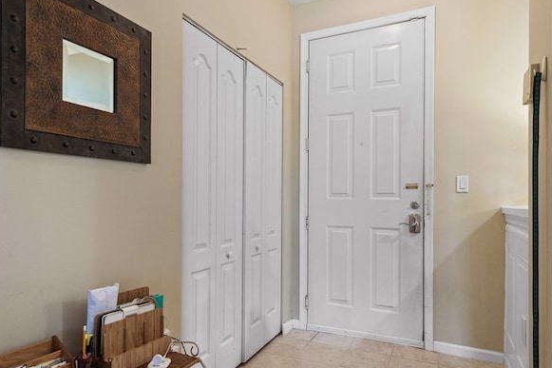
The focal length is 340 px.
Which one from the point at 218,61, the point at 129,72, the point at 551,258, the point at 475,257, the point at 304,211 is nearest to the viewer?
the point at 551,258

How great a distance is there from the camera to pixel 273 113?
2.55 m

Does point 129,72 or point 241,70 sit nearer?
point 129,72

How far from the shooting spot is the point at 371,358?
225 cm

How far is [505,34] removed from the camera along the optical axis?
2.25m

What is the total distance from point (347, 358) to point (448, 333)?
2.44 feet

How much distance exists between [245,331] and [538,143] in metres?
1.84

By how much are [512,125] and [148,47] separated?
7.33 feet

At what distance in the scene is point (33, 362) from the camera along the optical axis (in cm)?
94

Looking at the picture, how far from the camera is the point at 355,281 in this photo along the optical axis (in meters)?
2.62

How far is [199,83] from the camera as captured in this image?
1.79 metres

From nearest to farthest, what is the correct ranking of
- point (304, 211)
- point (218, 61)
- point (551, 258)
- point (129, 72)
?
point (551, 258) → point (129, 72) → point (218, 61) → point (304, 211)

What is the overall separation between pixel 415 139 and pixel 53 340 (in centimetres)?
235

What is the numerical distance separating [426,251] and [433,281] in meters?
0.22

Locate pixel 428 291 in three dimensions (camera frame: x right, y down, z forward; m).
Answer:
(1.09, 0.77, 2.40)

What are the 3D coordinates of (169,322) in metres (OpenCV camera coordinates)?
(-0.49, 0.64, 1.57)

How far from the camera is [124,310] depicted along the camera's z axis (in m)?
1.14

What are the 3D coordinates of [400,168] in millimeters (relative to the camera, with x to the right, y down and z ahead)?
(917, -111, 2493)

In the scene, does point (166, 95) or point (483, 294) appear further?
point (483, 294)

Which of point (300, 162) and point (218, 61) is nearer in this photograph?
point (218, 61)

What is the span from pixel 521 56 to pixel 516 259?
1319 mm

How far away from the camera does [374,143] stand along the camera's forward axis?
101 inches

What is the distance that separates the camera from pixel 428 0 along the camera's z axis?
2448 mm
